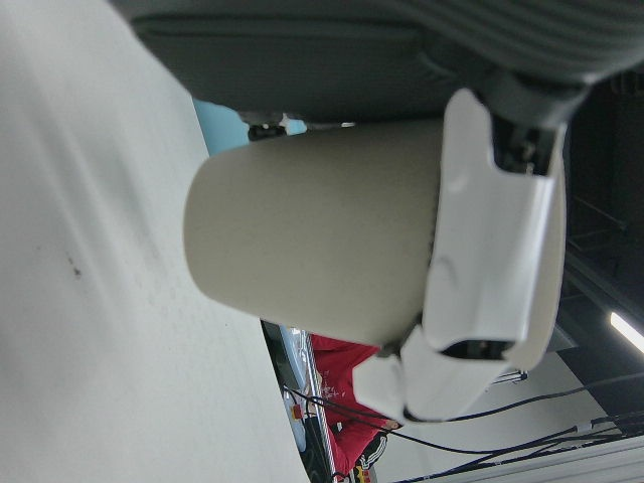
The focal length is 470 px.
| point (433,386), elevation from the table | 13.0 cm. |
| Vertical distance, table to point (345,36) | 12.4 cm. |
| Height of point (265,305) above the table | 9.4 cm. |
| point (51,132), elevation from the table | 0.0 cm. |
